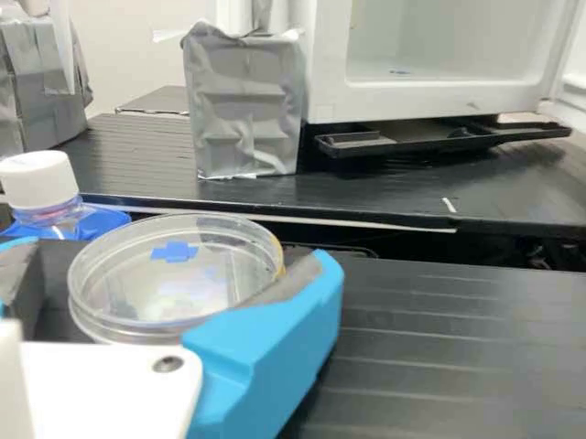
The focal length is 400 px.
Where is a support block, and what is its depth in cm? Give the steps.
Pixel: (242, 101)
Opposite edges: (241, 37), (252, 177)
Apparent size = √((252 − 241)² + (177 − 37)²) = 140 px
True size ≈ 11.2 cm
Distance = focal length × true size / apparent size = 400 × 11.2 / 140 = 32.0 cm
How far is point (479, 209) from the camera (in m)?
0.31
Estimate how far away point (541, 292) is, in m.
0.21
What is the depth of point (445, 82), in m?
0.42
